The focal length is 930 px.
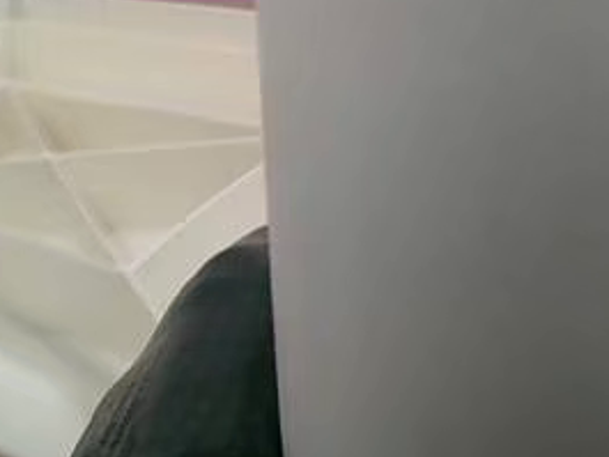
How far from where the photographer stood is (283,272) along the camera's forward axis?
6.0 centimetres

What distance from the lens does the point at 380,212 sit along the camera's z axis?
55mm

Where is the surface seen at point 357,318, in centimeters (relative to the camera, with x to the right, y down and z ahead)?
(0.3, 0.5, 5.6)

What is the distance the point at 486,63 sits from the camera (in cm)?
5.6

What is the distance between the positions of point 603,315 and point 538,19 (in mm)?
18

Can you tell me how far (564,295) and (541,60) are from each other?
1.4 cm

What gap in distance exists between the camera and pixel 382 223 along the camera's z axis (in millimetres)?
55

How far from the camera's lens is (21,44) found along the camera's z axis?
47.9 centimetres

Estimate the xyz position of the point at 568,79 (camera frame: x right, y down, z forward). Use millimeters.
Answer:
(16, -9, 55)

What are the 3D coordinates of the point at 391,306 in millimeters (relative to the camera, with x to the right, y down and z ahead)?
(5, 5, 55)

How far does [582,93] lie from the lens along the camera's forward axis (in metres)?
0.055

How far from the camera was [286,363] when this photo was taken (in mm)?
62

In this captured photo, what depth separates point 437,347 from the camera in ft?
0.179

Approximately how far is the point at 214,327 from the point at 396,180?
0.77 inches

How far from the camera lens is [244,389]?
0.207 ft
